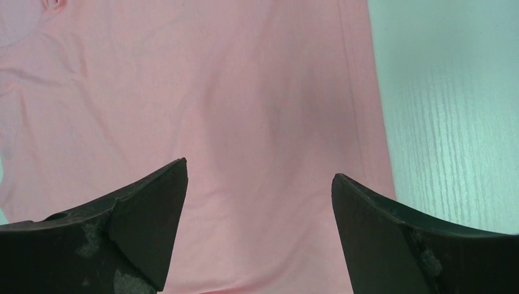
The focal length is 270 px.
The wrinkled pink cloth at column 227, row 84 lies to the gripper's left.
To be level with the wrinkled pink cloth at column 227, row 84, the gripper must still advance 14.5 centimeters.
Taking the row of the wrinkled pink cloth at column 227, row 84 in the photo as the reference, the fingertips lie below it.
